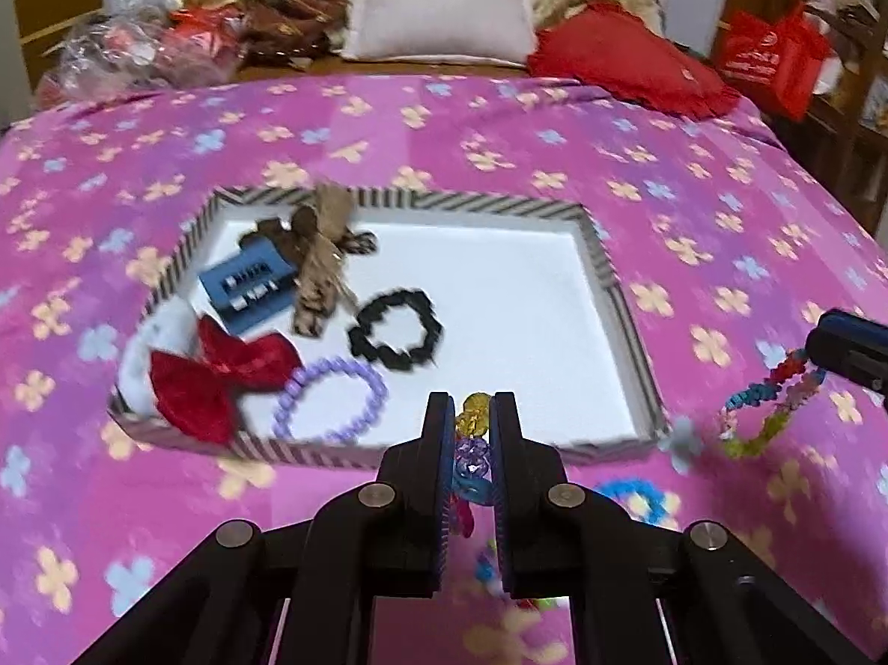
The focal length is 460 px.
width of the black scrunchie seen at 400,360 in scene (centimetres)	5.9
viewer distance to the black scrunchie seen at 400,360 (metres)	0.290
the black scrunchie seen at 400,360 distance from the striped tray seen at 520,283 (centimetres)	12.2
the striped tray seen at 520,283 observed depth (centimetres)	36.2
